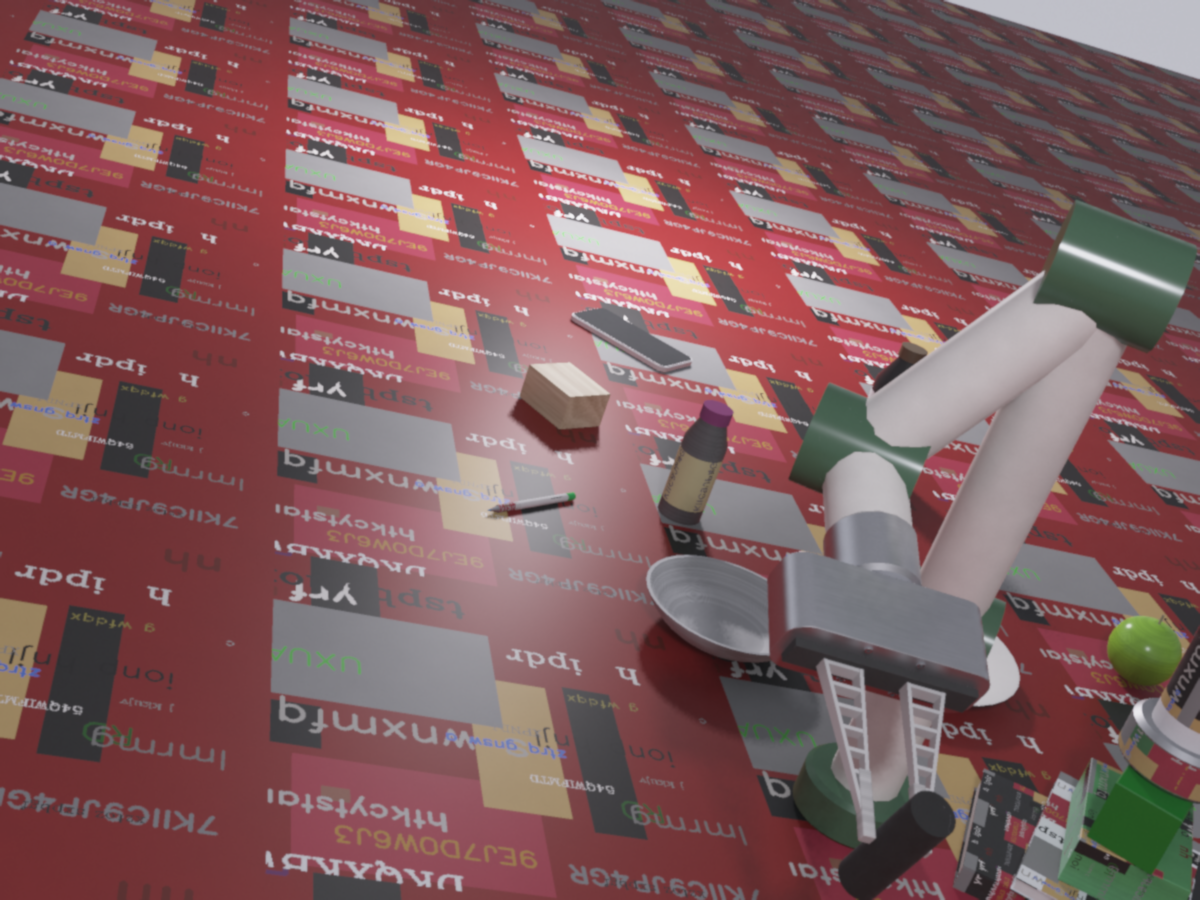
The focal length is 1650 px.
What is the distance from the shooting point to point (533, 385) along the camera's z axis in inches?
67.50

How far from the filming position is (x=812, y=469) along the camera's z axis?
1.04 meters

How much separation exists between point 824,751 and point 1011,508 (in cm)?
27.3

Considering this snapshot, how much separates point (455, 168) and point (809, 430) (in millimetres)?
1440

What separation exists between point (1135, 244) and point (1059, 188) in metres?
2.79

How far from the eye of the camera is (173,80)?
7.653 ft

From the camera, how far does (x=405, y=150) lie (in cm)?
237.9

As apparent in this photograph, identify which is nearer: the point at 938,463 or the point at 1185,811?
the point at 1185,811

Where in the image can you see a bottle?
(697, 465)

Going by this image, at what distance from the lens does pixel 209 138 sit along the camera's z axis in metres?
2.16

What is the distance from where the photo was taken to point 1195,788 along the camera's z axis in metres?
1.16

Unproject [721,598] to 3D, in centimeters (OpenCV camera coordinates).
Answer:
(10.7, 13.1, 146.0)

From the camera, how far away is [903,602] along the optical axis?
3.149 feet

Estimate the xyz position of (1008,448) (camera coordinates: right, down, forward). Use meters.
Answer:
(0.259, -0.001, 1.047)

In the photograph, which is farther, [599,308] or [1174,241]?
[599,308]

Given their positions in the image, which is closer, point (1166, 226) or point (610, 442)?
point (610, 442)

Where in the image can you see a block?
(564,395)

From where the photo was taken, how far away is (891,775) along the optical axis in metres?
1.19

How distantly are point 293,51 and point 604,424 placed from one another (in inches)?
48.16
